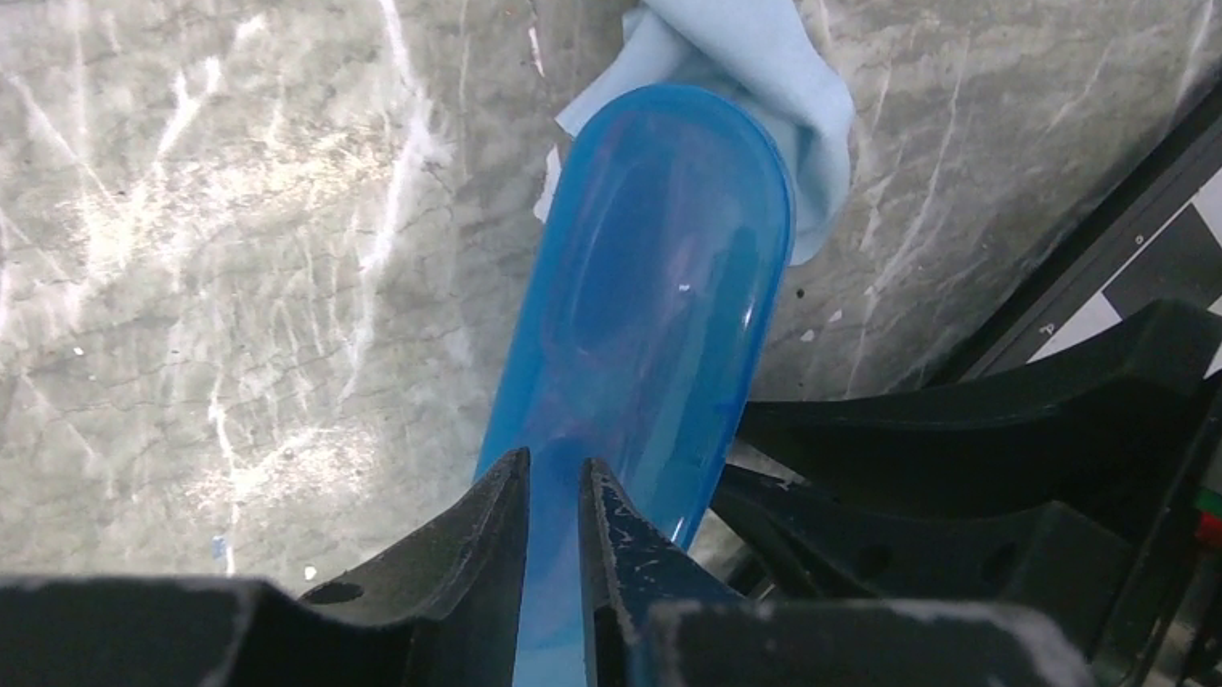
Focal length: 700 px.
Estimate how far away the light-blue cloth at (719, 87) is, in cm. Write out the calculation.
Physical span ~ 6.6 cm
Edge pixels: (625, 33), (848, 163)
Span in the image = sqrt((848 - 625)**2 + (163 - 33)**2) = 258 px
Distance = focal length * physical span / span in the image = 700 * 6.6 / 258 = 17.9 cm
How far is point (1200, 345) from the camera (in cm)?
11.6
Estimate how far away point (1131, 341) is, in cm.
12.1
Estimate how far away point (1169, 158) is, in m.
0.202
